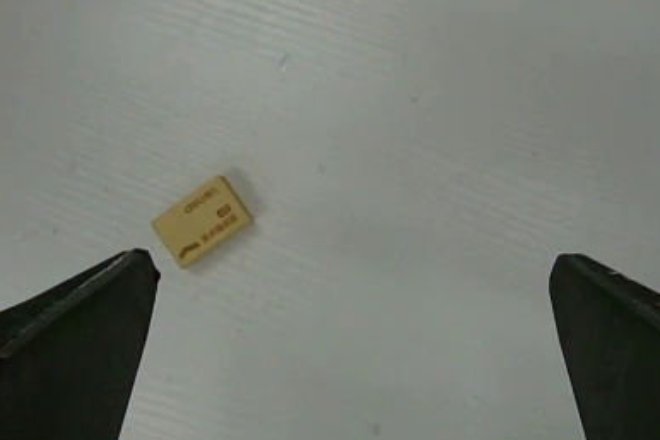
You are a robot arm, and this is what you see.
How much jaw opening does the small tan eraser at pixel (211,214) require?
The small tan eraser at pixel (211,214): about 0.021 m.
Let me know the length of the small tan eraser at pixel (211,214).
close to 0.032 m
